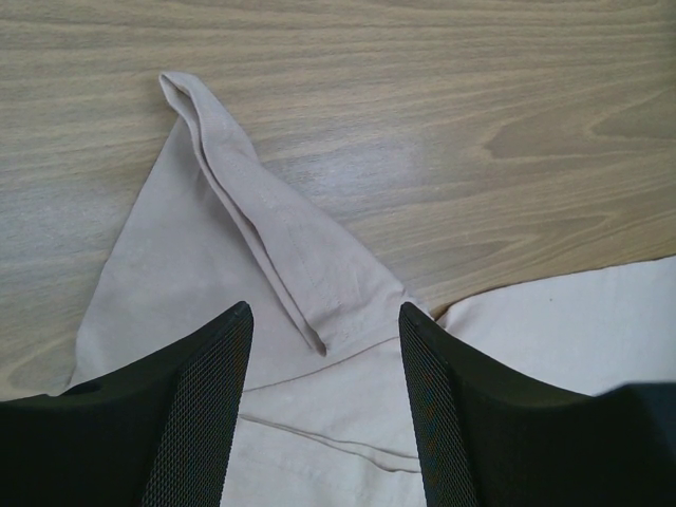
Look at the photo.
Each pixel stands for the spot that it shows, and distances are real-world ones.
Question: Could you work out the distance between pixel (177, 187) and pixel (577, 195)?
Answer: About 29.3 cm

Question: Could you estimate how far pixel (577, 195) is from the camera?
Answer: About 32.4 cm

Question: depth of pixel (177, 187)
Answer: About 21.0 cm

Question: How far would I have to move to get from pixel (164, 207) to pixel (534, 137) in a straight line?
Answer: About 25.6 cm

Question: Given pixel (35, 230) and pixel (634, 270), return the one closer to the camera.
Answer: Pixel (35, 230)

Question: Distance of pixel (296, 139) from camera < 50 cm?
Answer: Yes

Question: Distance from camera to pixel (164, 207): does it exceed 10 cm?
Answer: Yes

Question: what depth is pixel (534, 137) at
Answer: About 29.9 cm

